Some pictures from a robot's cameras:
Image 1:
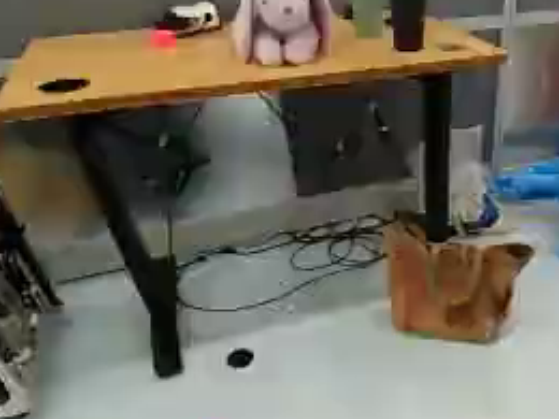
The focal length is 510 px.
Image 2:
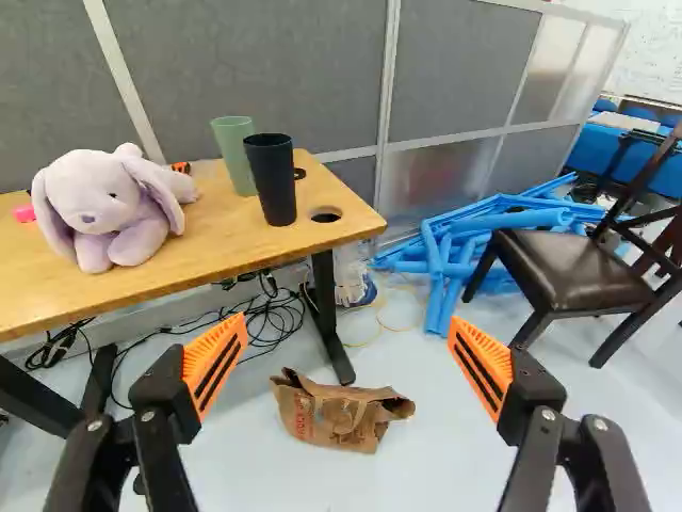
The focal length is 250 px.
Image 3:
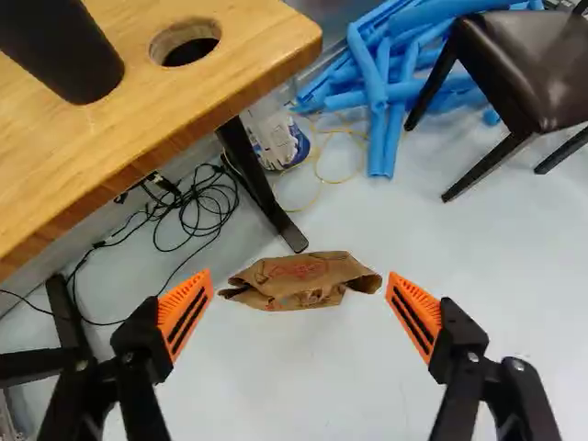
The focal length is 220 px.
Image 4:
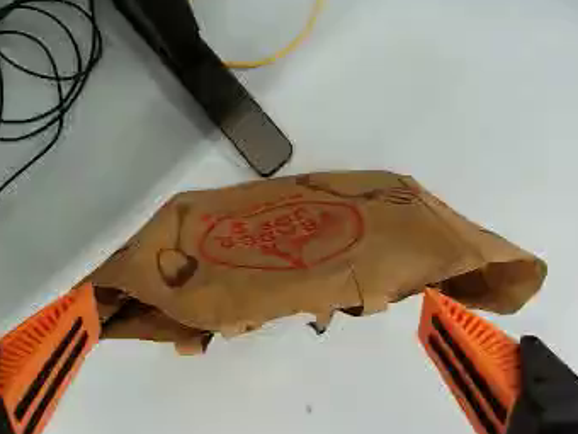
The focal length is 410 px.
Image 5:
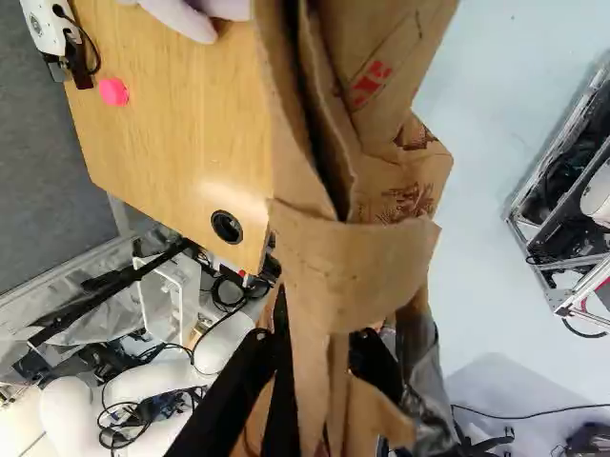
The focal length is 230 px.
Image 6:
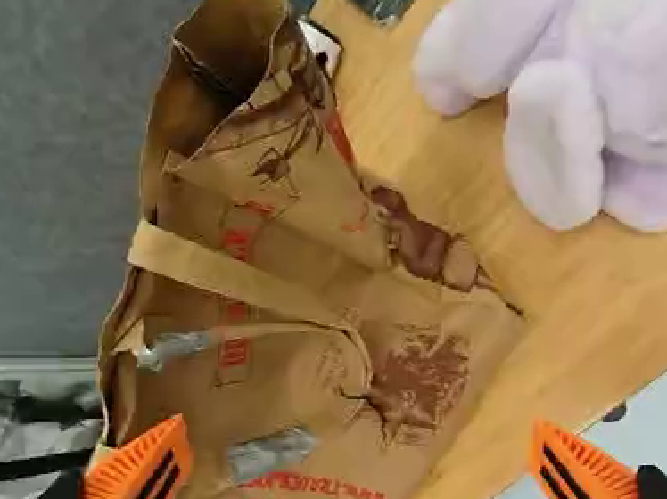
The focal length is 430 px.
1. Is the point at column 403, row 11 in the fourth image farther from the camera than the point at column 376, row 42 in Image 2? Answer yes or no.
No
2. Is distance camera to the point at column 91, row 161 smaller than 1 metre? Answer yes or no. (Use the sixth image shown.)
Yes
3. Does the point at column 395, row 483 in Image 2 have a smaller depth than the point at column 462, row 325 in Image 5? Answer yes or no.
Yes
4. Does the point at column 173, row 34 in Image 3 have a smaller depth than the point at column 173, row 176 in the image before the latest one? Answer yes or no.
Yes
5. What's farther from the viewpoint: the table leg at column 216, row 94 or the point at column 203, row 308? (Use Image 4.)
The table leg at column 216, row 94
